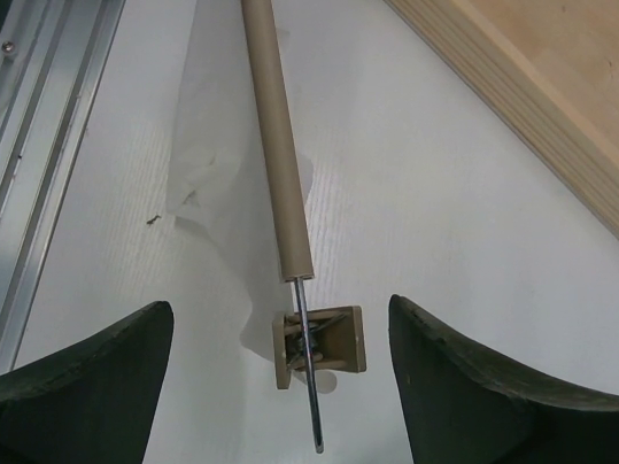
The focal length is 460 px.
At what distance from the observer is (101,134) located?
368 mm

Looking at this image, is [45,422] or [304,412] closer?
[45,422]

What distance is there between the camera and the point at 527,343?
0.374 metres

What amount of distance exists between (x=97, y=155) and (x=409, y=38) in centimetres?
30.4

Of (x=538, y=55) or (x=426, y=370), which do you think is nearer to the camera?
(x=426, y=370)

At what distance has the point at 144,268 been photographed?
1.127 feet

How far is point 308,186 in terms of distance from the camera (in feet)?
1.254

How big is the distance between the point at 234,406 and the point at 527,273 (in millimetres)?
267

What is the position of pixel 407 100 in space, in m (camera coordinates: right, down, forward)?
(0.089, -0.120, 0.421)

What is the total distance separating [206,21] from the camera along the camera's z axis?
412 mm

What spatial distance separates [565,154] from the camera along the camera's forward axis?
0.402m

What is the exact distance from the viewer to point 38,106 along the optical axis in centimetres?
36.7

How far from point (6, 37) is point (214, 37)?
0.173 m

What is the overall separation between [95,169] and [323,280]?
0.665 ft

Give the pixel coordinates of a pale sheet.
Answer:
(213, 145)

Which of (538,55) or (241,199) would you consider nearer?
(241,199)

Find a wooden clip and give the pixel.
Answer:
(320, 340)

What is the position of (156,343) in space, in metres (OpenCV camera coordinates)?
(-0.045, 0.033, 0.132)

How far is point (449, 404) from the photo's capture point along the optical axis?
89 mm
